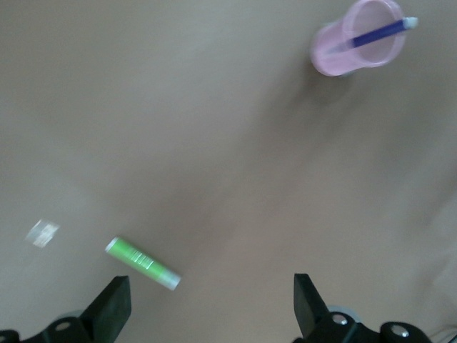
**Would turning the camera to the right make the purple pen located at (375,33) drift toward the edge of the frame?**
no

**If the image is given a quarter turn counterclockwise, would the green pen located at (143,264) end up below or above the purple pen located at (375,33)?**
below

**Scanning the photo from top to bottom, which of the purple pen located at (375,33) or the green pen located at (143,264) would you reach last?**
the green pen

